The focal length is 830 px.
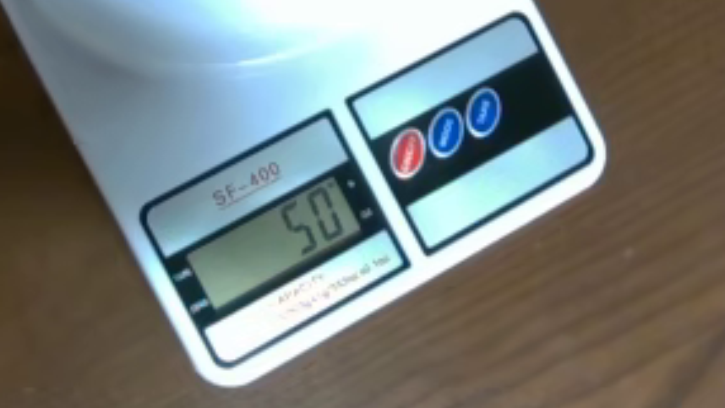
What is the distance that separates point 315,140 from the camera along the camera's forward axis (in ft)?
0.84

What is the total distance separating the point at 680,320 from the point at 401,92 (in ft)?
0.41

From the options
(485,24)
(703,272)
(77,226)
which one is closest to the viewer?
(77,226)

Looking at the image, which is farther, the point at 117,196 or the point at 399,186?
the point at 399,186

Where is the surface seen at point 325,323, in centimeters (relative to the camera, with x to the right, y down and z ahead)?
(-1.2, 3.6, 25.3)

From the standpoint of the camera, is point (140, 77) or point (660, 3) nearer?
point (140, 77)

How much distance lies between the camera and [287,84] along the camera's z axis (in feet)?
0.83

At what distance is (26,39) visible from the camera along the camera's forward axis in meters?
0.24

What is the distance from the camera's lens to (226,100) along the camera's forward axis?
249 mm

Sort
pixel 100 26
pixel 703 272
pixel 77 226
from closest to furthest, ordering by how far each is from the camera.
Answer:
pixel 100 26 → pixel 77 226 → pixel 703 272

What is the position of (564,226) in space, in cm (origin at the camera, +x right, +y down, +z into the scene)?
(6.7, 0.8, 29.3)

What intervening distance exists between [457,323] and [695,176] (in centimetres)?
10.2

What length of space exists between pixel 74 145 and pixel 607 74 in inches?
7.36

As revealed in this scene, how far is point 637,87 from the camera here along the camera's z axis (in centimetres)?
30.8

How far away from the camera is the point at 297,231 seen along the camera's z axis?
25.3cm

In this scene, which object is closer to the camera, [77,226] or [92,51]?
[92,51]

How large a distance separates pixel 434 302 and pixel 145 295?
94 mm

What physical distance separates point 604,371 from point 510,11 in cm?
12.3

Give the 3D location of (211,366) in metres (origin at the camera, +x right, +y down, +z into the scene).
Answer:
(-0.046, 0.048, 0.243)

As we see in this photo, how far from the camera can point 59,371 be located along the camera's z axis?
24.7 centimetres

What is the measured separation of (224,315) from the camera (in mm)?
244

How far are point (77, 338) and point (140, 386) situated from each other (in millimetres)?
25

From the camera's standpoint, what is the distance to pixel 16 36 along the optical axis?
0.26 metres
